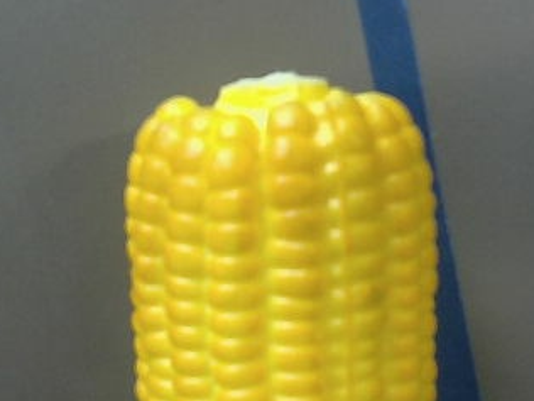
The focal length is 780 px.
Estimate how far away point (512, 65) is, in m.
0.16
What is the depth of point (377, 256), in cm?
11.5
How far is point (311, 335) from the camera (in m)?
0.11
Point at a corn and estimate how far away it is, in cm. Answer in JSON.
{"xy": [283, 249], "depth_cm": 11.2}
